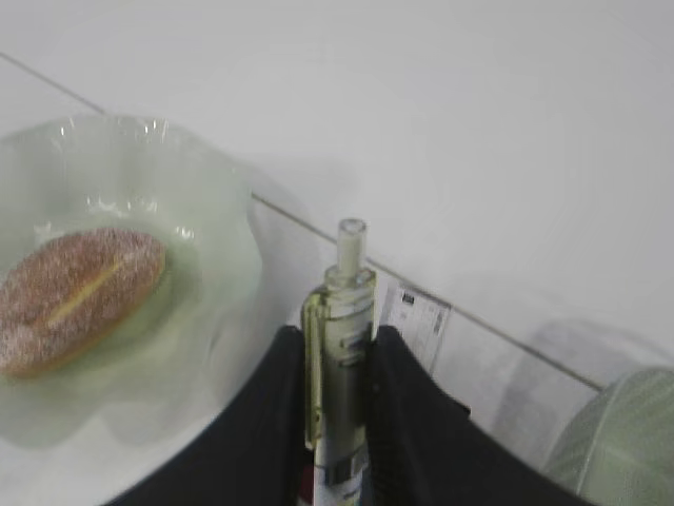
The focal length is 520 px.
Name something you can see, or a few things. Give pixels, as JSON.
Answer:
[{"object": "clear pen-like barrel", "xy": [339, 349]}]

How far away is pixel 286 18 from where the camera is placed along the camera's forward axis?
52.4 centimetres

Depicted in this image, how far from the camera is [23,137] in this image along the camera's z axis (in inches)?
14.11

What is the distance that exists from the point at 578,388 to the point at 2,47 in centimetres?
56.3

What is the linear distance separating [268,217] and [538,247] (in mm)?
217

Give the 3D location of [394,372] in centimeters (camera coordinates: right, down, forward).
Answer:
(1.0, 2.5, 9.3)

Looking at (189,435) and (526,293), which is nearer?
(189,435)

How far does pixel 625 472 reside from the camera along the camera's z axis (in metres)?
0.33

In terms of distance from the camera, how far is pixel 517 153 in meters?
0.46

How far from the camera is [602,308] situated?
1.284 ft

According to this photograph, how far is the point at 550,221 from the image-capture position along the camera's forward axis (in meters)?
0.43

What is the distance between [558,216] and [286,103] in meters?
0.25

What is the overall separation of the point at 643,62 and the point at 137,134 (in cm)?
49.0

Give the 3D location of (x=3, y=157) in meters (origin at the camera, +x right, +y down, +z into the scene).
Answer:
(-0.228, -0.051, 0.354)

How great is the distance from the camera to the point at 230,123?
454mm

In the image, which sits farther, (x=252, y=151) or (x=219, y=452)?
(x=252, y=151)

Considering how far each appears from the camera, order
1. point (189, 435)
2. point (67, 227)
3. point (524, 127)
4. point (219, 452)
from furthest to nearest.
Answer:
point (524, 127) > point (67, 227) > point (189, 435) > point (219, 452)

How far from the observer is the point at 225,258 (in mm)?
359
